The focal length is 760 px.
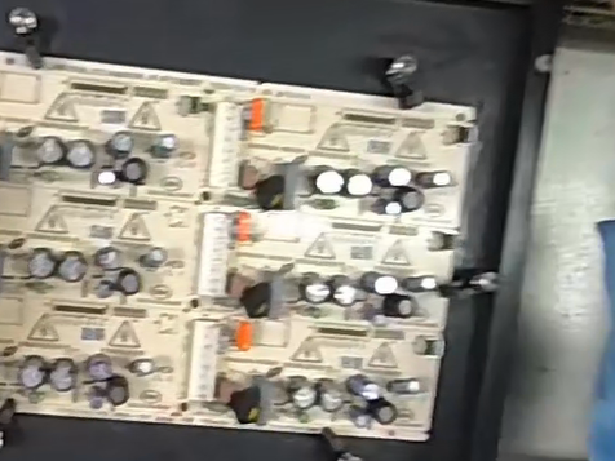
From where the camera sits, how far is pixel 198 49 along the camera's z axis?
293 millimetres

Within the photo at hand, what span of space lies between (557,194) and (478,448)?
0.618 feet

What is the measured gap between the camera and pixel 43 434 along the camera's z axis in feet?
0.93

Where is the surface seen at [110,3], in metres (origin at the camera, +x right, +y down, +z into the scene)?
(-0.074, -0.085, 0.283)

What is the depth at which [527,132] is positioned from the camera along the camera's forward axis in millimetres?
322

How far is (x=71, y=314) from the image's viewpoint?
28.5cm

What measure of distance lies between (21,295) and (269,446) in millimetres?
117

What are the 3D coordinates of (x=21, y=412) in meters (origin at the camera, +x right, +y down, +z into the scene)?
(-0.112, 0.071, 0.281)

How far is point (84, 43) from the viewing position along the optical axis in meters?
0.28

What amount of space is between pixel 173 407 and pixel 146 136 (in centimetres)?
10.8

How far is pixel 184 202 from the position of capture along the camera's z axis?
295 mm

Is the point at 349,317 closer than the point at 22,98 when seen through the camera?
No

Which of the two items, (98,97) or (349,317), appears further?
(349,317)

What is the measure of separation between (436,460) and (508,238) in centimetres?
9.6

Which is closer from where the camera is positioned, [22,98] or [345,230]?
[22,98]

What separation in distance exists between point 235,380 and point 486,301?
0.347 ft

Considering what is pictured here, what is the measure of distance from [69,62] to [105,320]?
100mm

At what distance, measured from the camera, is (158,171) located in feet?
0.95

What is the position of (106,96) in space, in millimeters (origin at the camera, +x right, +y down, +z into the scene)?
(-77, -51, 286)

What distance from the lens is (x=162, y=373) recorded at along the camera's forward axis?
11.65 inches

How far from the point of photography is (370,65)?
0.31m
